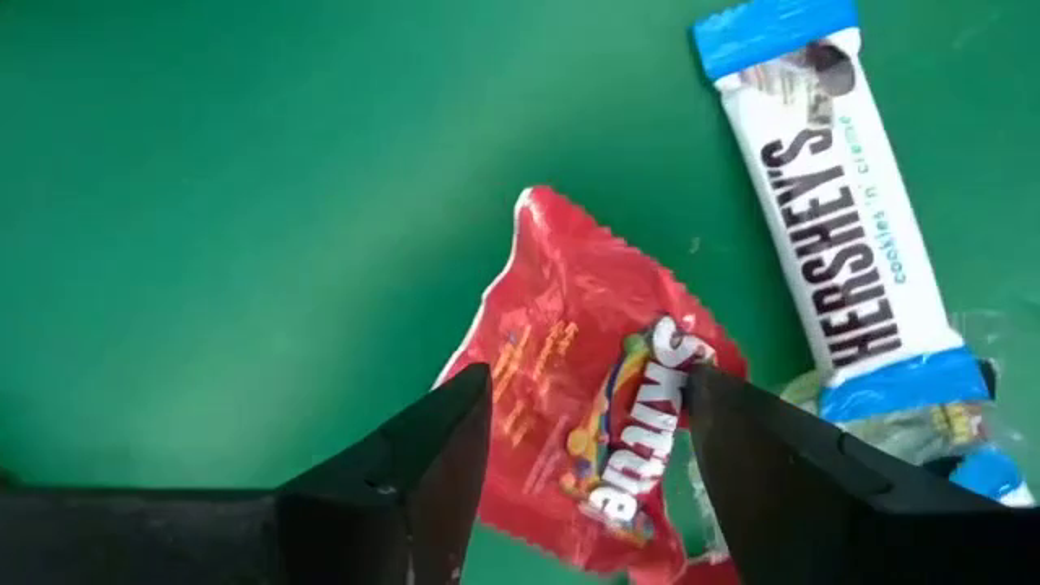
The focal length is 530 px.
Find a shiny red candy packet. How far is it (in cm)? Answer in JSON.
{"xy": [590, 333], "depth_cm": 10.8}
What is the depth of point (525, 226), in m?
0.111
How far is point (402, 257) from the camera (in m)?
0.120
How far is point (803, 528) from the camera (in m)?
0.064
